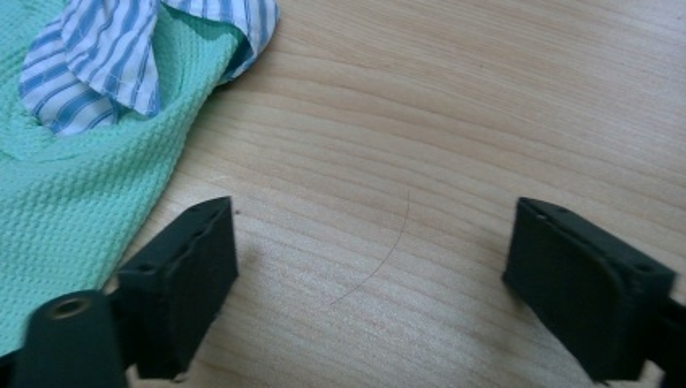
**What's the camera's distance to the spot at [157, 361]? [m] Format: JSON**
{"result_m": 0.062}

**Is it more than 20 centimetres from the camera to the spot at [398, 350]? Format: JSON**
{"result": false}

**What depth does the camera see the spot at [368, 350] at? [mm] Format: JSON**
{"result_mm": 91}

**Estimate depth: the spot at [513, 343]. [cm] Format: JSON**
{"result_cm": 9.2}

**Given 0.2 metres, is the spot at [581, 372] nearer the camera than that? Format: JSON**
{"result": true}

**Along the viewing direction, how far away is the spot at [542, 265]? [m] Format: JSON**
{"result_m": 0.075}

